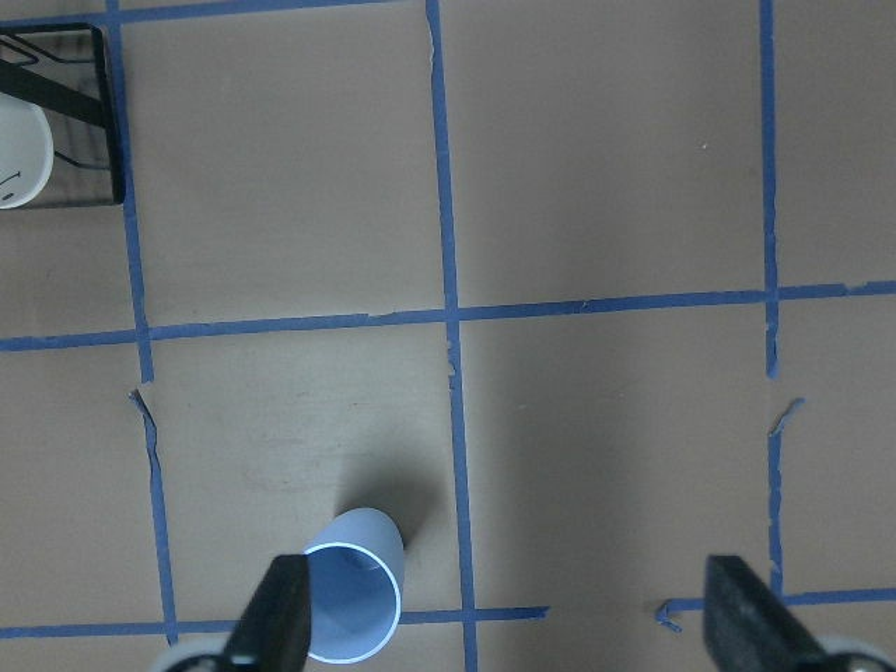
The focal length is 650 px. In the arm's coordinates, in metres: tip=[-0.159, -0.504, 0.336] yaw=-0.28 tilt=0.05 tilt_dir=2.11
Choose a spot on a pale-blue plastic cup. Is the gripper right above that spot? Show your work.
Pale-blue plastic cup: at (343, 608)
Going straight down, the gripper lands at: (483, 381)
Offset right in the image ≈ -0.105 m
Offset up in the image ≈ -0.161 m
Image right, in the arm's axes = (cos(yaw), sin(yaw)) = (cos(-0.28), sin(-0.28)) = (0.961, -0.276)
Image up, in the arm's axes = (-sin(yaw), cos(yaw)) = (0.276, 0.961)
Move = offset right × image right + offset up × image up = -0.105 × (0.961, -0.276) + (-0.161) × (0.276, 0.961) = (-0.145, -0.126) m
Target = tip + move = (-0.159, -0.504) + (-0.145, -0.126) = (-0.304, -0.630) m
Length of the move = √((-0.145)² + (-0.126)²) = 0.192 m
Lined up (within 0.02 m)? 0.192 ≥ 0.02, so no
